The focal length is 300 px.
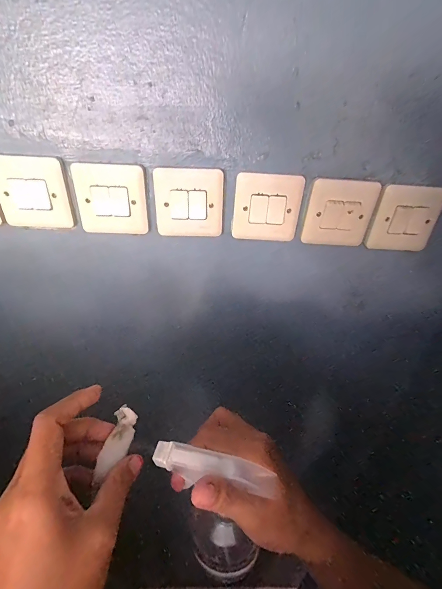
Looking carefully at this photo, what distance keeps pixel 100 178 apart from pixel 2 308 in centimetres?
25.7

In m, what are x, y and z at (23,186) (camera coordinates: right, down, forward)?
(-0.223, -0.122, 0.337)

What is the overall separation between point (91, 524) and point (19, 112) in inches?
14.73

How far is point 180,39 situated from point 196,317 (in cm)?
32.5

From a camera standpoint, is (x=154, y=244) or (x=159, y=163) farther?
(x=154, y=244)

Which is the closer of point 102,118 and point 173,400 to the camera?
point 102,118

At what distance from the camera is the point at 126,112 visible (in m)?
0.31

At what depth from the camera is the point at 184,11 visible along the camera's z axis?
0.896ft

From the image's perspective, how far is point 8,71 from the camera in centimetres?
29.3

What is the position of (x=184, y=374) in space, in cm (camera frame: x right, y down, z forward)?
(-5.6, 12.5, 46.7)

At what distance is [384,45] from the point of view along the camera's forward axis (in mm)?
297

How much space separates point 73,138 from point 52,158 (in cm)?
3.1

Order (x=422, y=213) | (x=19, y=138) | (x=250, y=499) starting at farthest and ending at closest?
(x=422, y=213) > (x=19, y=138) > (x=250, y=499)

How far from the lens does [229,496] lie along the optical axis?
7.94 inches

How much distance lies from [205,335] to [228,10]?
1.237 feet

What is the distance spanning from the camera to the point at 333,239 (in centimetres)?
37.6

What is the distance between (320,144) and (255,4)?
138 mm

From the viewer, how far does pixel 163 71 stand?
29.6cm

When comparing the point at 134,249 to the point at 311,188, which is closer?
the point at 311,188

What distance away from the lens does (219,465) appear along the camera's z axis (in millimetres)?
215

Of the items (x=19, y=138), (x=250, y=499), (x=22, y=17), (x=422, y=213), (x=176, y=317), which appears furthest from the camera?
(x=176, y=317)

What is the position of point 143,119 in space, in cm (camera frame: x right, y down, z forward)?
(-8.2, -18.5, 31.6)

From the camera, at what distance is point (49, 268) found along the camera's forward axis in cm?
40.0
